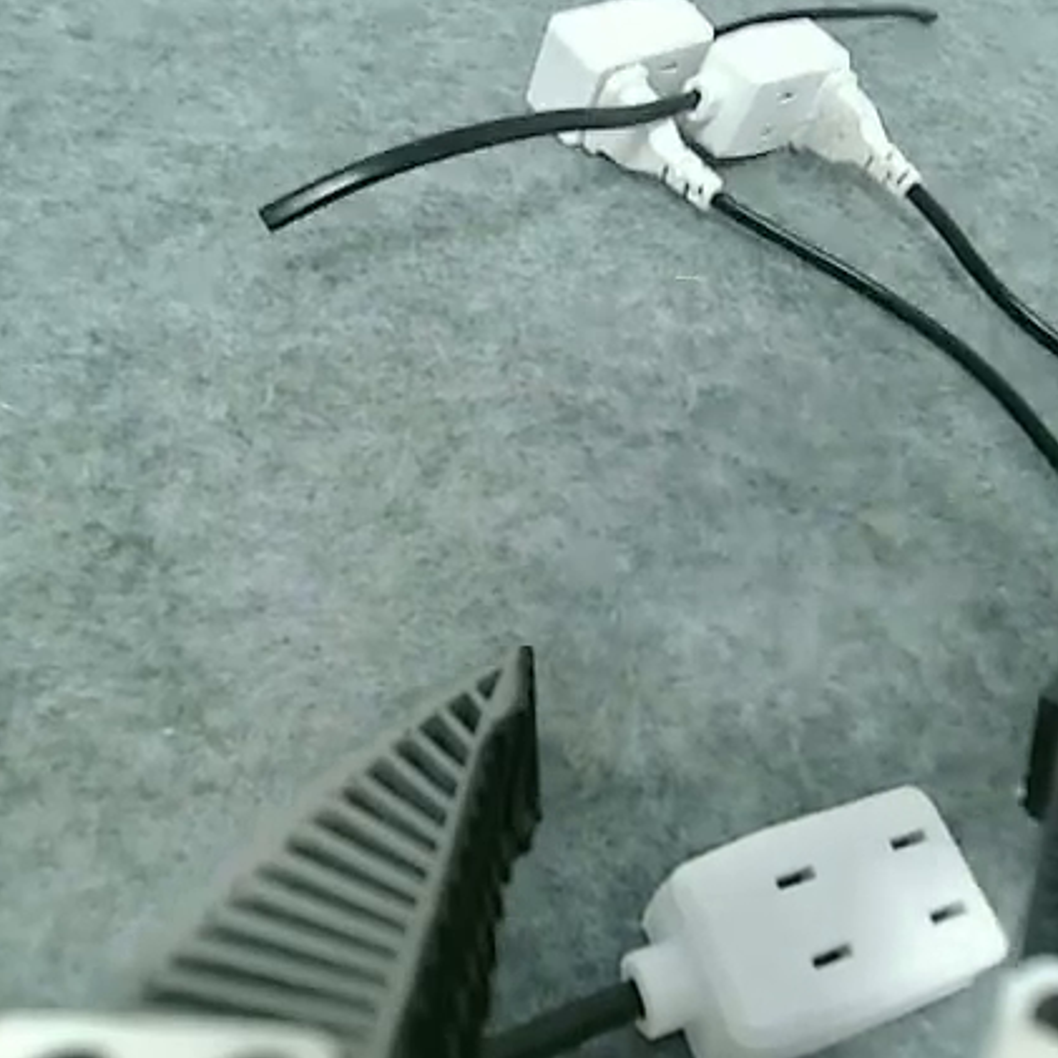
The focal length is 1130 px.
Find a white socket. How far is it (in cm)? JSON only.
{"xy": [820, 923], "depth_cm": 16.8}
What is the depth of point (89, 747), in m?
0.18
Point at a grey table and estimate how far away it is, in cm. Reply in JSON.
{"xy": [232, 385], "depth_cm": 22.8}
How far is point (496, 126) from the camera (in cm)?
24.5
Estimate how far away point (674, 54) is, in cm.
30.4
